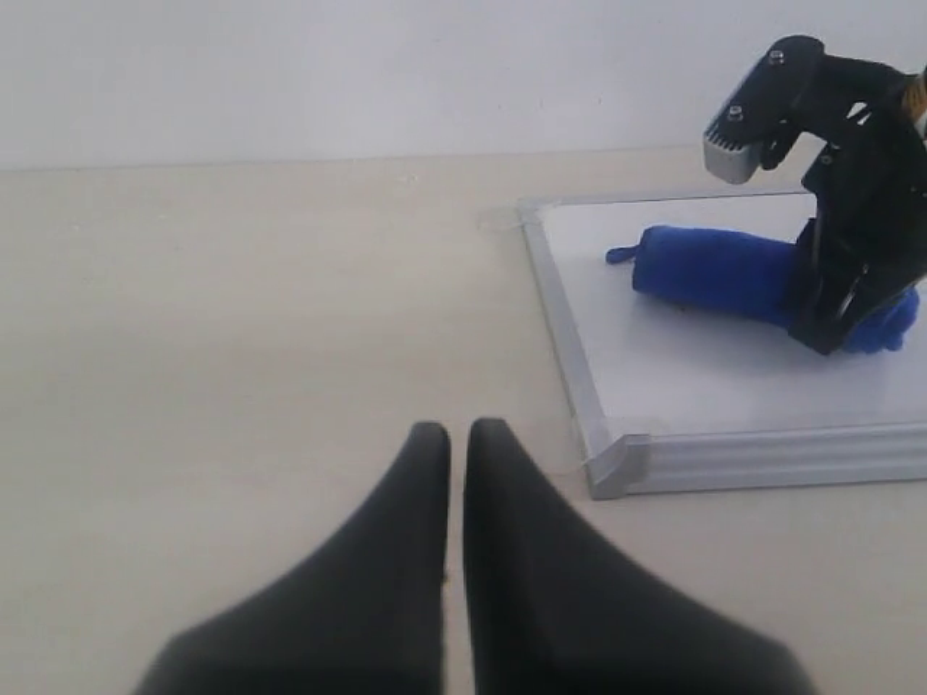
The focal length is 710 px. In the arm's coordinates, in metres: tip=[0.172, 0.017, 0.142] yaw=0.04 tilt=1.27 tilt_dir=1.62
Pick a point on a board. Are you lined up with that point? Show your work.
Board: at (695, 369)
Spot straight below the gripper: below the picture
Offset right in the picture: about 0.123 m
Offset up in the picture: about 0.223 m
Picture right, in the arm's axes = (cos(yaw), sin(yaw)) = (cos(0.04), sin(0.04)) = (0.999, 0.040)
Picture up, in the arm's axes = (-sin(yaw), cos(yaw)) = (-0.040, 0.999)
Move = offset right * picture right + offset up * picture up = 0.123 * (0.999, 0.040) + 0.223 * (-0.040, 0.999) = (0.114, 0.228) m
Goal = tip + move = (0.172, 0.017) + (0.114, 0.228) = (0.286, 0.245) m
Length of the move = sqrt(0.114^2 + 0.228^2) = 0.255 m
Lined up (within 0.02 m)? 0.255 >= 0.02, so no
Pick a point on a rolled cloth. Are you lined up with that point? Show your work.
Rolled cloth: at (717, 271)
Spot straight below the gripper: below the picture
Offset right in the picture: about 0.144 m
Offset up in the picture: about 0.276 m
Picture right, in the arm's axes = (cos(yaw), sin(yaw)) = (cos(0.04), sin(0.04)) = (0.999, 0.040)
Picture up, in the arm's axes = (-sin(yaw), cos(yaw)) = (-0.040, 0.999)
Move = offset right * picture right + offset up * picture up = 0.144 * (0.999, 0.040) + 0.276 * (-0.040, 0.999) = (0.133, 0.281) m
Goal = tip + move = (0.172, 0.017) + (0.133, 0.281) = (0.305, 0.298) m
Length of the move = sqrt(0.133^2 + 0.281^2) = 0.311 m
Lined up (within 0.02 m)? 0.311 >= 0.02, so no
